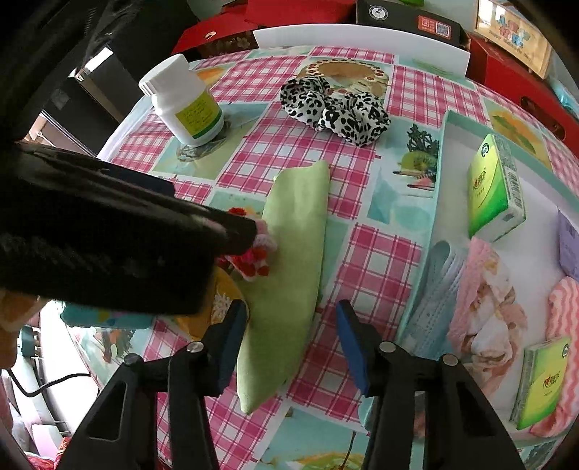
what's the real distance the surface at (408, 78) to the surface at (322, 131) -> 0.149m
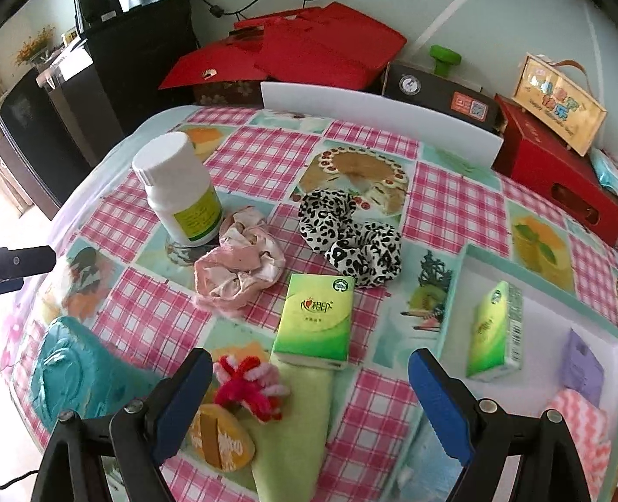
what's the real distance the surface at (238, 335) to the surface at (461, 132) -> 0.384m
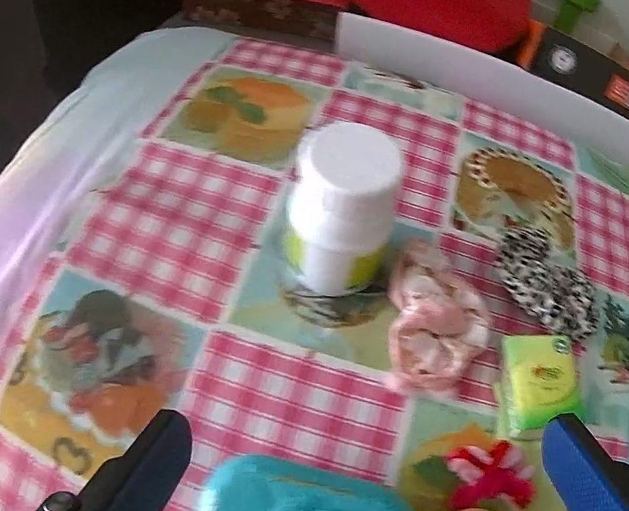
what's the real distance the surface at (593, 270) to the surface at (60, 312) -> 0.391m
